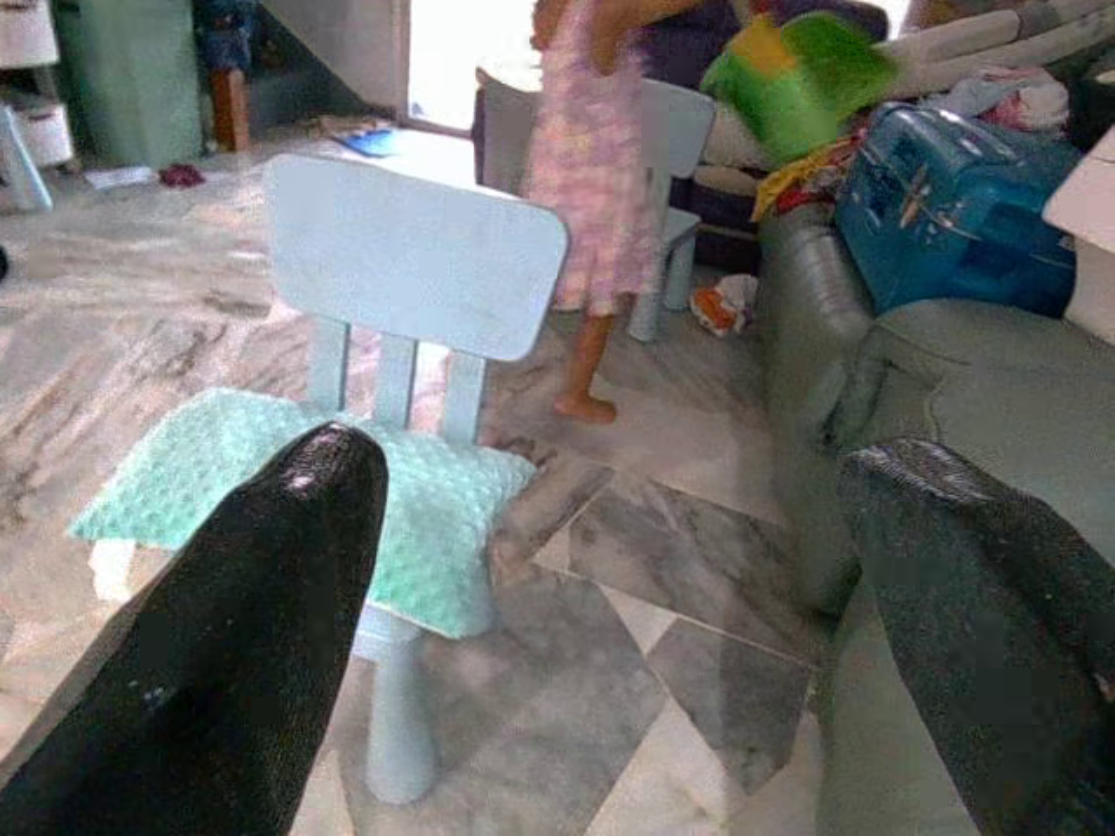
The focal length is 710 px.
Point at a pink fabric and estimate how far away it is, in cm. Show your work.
Position in the image: (586, 173)
Endpoints: (531, 163), (640, 153)
Apparent size = √((640 − 531)² + (163 − 153)²) = 109 px
Real size ≈ 18.9 cm
Distance = focal length × real size ÷ apparent size = 710 × 18.9 ÷ 109 = 123.1 cm
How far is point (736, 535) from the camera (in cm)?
131.6
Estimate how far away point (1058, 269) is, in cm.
92.2
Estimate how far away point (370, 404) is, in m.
1.479
